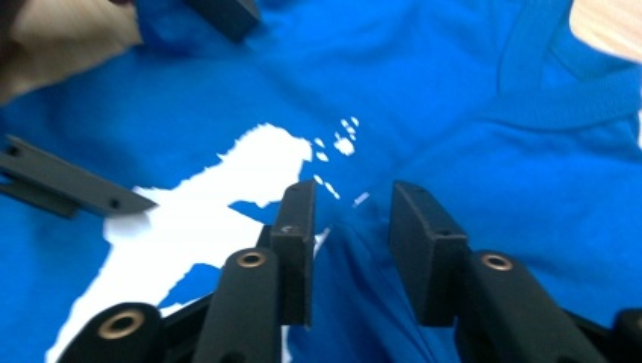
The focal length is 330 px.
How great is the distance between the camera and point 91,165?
0.419 ft

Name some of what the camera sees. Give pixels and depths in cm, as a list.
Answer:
- blue T-shirt (529, 165): 12.6 cm

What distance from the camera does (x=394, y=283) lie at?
0.309 feet

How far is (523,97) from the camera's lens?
0.140m

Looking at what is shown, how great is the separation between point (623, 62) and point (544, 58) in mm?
29

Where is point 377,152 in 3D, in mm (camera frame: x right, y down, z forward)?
(23, -12, 130)

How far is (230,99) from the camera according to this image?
14.2 centimetres

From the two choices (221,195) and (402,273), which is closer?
(402,273)

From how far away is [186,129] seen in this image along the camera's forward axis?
135 mm

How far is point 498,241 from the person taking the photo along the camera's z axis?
0.362 feet

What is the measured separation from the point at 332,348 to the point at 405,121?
0.294 feet

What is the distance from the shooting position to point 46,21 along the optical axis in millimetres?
166

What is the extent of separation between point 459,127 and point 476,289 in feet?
0.295

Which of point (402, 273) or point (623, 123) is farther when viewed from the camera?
point (623, 123)

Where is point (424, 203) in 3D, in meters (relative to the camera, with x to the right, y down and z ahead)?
(0.025, 0.005, 0.081)

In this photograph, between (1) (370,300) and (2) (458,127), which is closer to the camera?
(1) (370,300)

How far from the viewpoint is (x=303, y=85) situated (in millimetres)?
145

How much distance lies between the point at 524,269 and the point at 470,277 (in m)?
0.010
